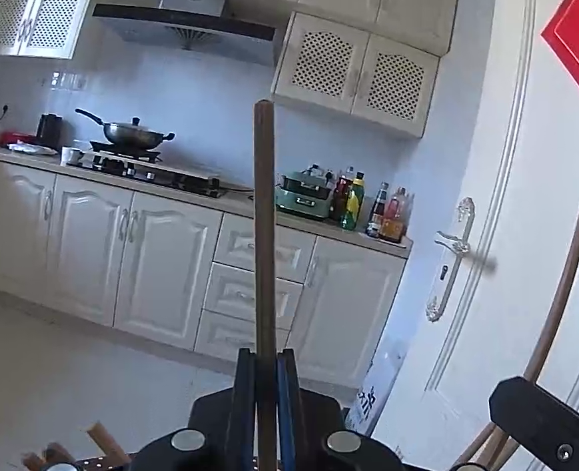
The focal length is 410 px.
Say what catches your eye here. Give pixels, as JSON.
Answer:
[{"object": "dark wooden chopstick", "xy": [264, 247]}]

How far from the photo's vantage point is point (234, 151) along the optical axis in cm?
214.6

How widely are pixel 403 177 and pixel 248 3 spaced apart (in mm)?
1161

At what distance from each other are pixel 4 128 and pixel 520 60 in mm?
2648

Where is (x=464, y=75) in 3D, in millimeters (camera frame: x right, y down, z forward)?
(740, -679, 1546)

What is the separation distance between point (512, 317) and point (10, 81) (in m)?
2.759

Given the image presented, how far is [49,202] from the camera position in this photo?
1.655 metres

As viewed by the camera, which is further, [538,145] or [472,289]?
[472,289]

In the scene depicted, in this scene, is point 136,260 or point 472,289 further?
point 136,260

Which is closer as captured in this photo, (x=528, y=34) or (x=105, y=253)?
(x=528, y=34)

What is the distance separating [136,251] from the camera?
1706mm

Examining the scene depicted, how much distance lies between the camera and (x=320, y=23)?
5.921 ft

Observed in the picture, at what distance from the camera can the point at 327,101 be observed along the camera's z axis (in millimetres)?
1883

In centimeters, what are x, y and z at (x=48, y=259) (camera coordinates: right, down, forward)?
(-112.9, 9.8, 170.4)

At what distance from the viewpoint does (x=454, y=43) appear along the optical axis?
1697 mm

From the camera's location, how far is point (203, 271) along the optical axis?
172.7 centimetres

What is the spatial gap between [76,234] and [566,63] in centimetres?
184.8

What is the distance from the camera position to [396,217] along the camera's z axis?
183.9 centimetres
